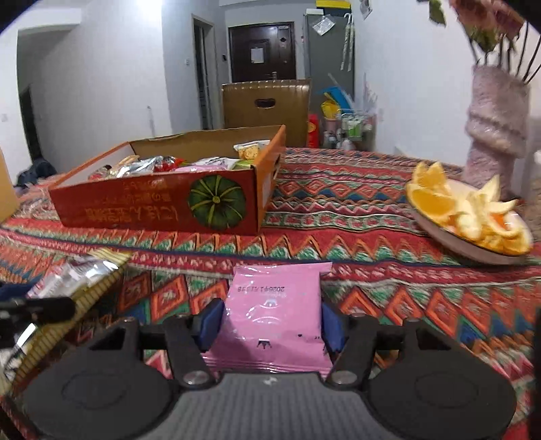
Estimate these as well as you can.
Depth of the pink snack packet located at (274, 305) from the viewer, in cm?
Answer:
13.2 centimetres
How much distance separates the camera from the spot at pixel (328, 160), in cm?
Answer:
43.2 centimetres
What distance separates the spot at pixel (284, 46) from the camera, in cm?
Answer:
335.7 centimetres
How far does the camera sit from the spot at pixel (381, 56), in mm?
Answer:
1206 millimetres
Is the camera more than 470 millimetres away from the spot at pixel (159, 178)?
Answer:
no
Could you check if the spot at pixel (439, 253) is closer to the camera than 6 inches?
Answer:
no
